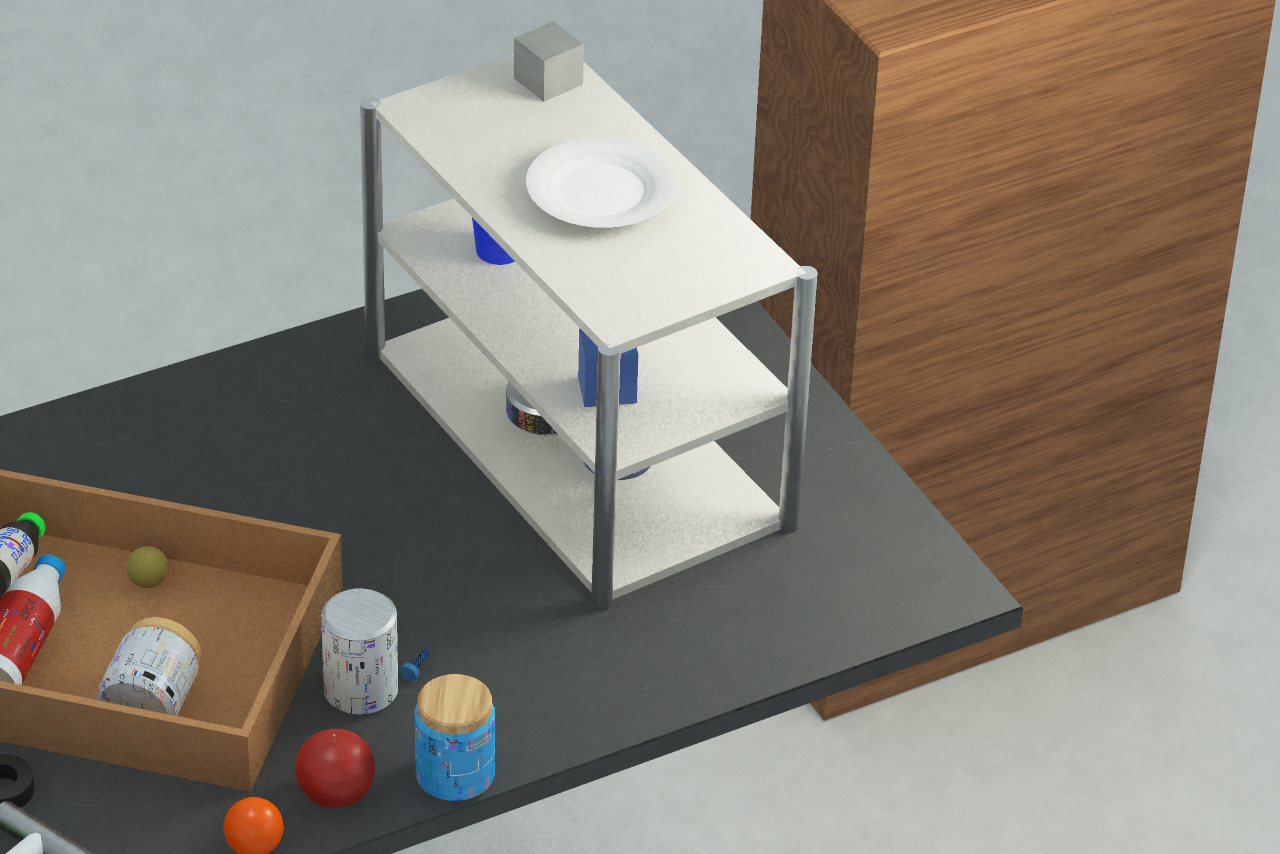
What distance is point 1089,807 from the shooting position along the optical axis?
4.94 meters

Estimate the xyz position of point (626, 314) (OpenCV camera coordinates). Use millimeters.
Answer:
(-13, -110, 3820)

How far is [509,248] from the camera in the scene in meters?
3.90

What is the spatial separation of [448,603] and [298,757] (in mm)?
309

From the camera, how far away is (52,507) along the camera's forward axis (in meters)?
4.02

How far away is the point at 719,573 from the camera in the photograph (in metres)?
4.04

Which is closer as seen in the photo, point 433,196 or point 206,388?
point 206,388

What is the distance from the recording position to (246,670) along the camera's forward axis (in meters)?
3.91

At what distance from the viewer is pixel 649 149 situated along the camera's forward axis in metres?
4.00

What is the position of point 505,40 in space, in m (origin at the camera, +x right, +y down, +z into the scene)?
(-0.213, -0.612, 6.175)

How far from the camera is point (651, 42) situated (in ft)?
20.28

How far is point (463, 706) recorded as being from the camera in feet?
12.25

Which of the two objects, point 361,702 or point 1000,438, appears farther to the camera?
point 1000,438

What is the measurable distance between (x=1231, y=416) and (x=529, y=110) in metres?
1.77

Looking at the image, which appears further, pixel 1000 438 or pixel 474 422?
pixel 1000 438

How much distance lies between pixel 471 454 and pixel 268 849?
2.024ft

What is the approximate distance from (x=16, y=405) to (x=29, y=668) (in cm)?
164.8
